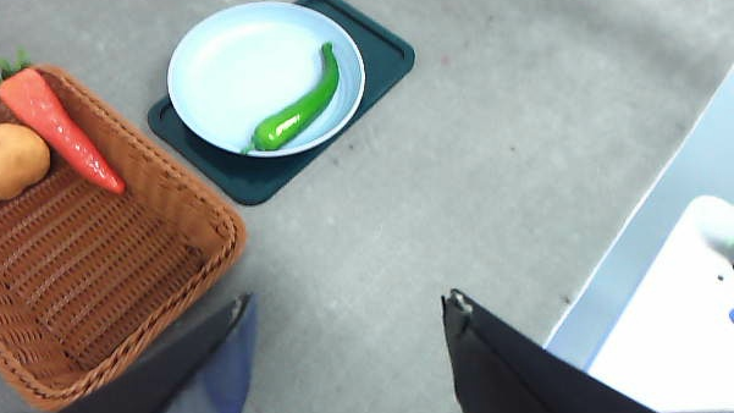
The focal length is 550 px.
L/R offset from the jaws to the brown woven wicker basket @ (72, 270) ... left by 9.4 inches
depth at the brown woven wicker basket ... 18.7 inches
sideways offset of the glossy green pepper from fingertips ... left by 2.8 inches
the glossy green pepper offset from the fingertips along pointing direction ... 16.4 inches
